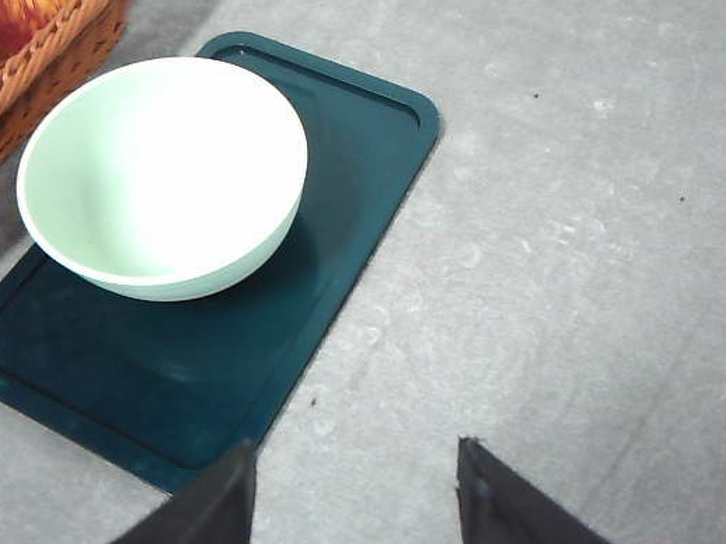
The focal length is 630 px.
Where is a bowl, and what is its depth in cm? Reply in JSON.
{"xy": [163, 177], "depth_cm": 34.5}
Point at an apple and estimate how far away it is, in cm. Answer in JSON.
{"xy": [13, 6], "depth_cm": 35.2}
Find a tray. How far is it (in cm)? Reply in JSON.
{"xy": [156, 384], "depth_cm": 31.2}
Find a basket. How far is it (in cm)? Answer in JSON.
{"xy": [3, 93], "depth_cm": 32.2}
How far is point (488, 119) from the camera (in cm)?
39.2
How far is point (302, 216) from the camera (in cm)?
35.7
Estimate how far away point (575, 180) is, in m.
0.370
